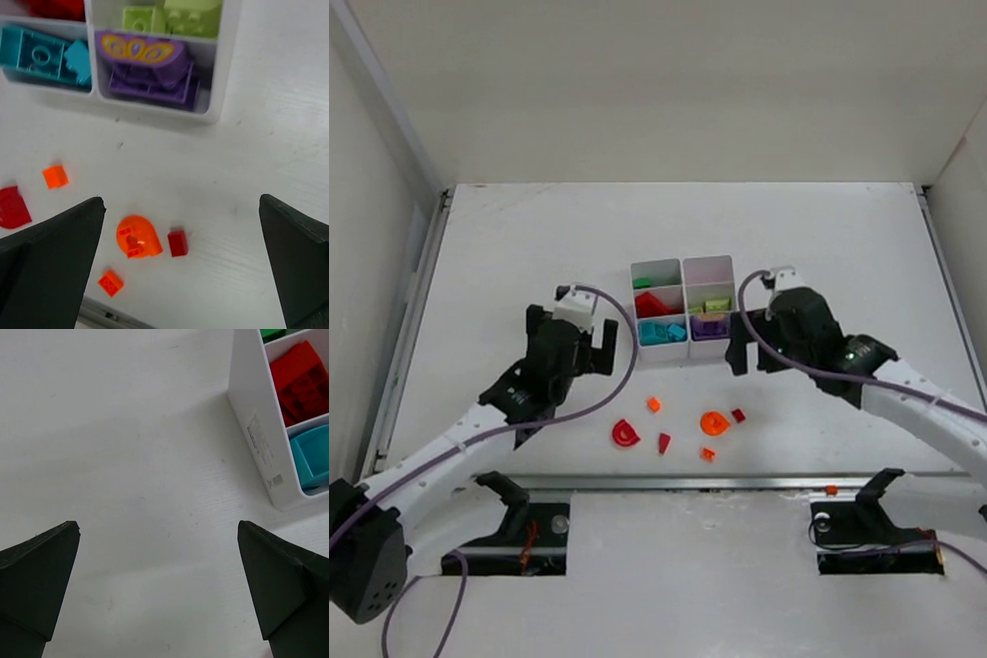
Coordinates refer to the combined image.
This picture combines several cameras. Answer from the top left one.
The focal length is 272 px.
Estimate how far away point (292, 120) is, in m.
0.25
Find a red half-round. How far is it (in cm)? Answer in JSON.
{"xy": [7, 208], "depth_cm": 30.9}
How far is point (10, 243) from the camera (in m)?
0.08
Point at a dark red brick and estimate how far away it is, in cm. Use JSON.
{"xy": [177, 243], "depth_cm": 27.3}
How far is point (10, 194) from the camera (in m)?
0.31
